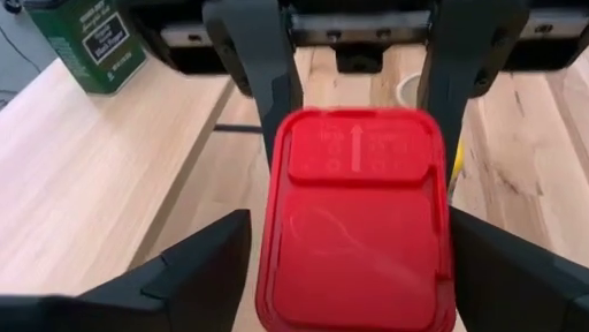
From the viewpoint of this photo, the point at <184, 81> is 32 cm away.
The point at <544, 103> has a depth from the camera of 44 cm.
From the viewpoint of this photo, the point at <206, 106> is 29 cm away.
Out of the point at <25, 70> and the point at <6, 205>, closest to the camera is the point at <6, 205>.
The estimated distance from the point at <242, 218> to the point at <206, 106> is 21 cm.
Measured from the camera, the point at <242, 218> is 10 cm away.
